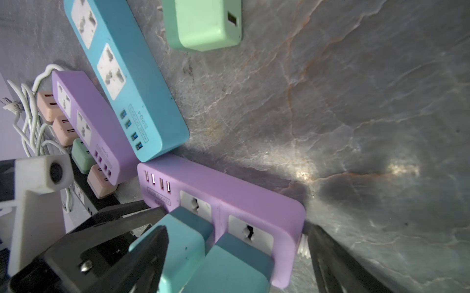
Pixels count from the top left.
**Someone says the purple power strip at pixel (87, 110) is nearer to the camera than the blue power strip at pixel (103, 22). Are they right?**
no

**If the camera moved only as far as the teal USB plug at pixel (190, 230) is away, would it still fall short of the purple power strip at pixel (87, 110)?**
yes

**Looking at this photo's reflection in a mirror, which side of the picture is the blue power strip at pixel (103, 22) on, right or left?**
right

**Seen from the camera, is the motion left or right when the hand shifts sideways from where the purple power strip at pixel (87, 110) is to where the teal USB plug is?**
right

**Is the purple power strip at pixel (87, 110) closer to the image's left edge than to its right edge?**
yes

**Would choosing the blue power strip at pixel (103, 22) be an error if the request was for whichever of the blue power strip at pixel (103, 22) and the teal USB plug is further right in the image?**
yes

